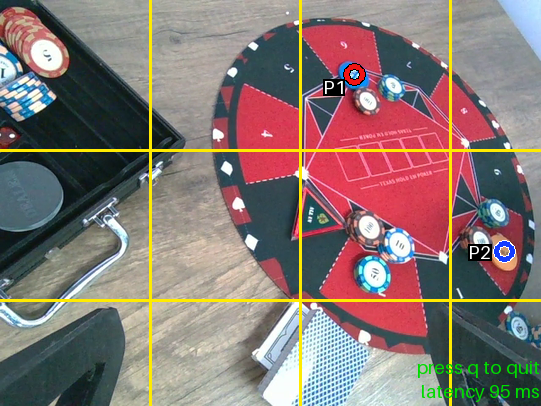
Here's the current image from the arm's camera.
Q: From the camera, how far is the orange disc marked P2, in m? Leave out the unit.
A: 0.442
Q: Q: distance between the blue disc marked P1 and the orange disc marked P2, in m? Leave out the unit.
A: 0.317
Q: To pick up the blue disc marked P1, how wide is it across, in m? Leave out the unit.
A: 0.046
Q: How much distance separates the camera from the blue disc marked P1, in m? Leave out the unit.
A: 0.470
